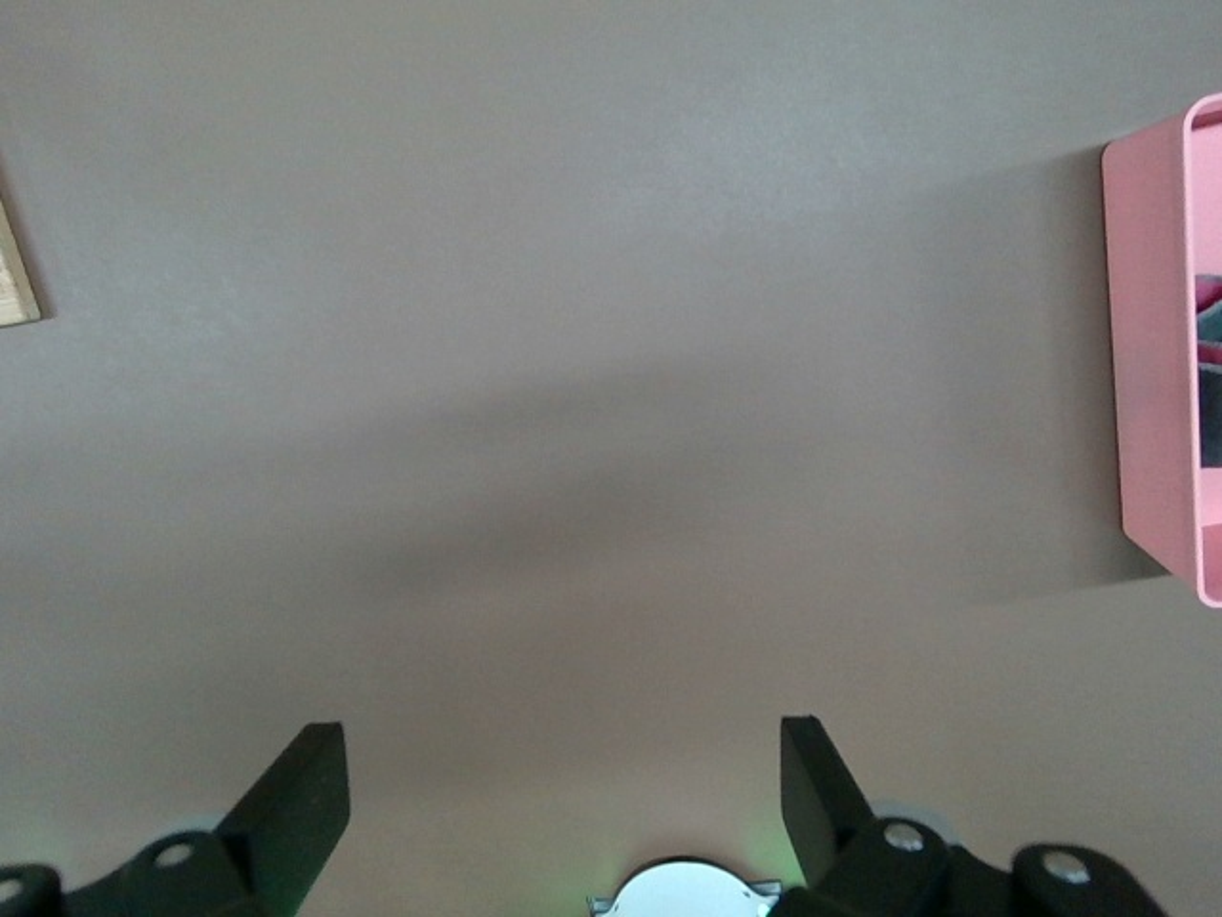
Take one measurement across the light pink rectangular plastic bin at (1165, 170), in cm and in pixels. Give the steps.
True span ≈ 29.4 cm
Opposite edges: (1162, 123), (1162, 562)
Span in pixels = 562 - 123 = 439 px
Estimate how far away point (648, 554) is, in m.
0.62
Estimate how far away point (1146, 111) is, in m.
0.51
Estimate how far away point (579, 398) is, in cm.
58.6
